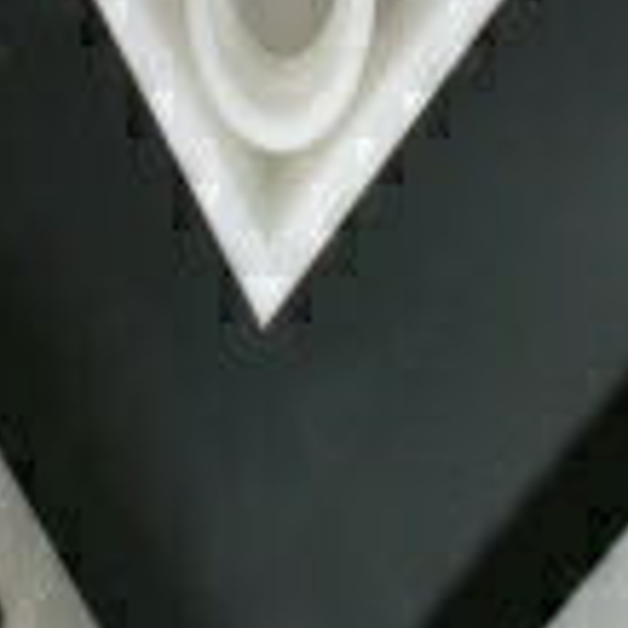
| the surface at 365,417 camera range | 20 cm |
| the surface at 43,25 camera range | 18 cm |
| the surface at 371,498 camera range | 20 cm |
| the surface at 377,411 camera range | 20 cm |
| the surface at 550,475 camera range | 21 cm |
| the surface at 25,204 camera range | 19 cm |
